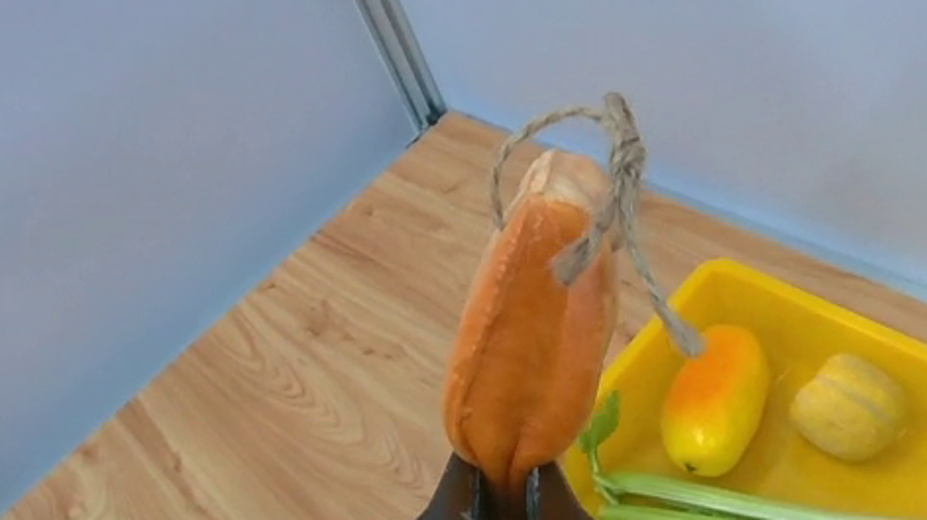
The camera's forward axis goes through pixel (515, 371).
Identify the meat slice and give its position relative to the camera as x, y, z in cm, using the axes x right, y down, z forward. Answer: [0.1, -0.4, 11.0]
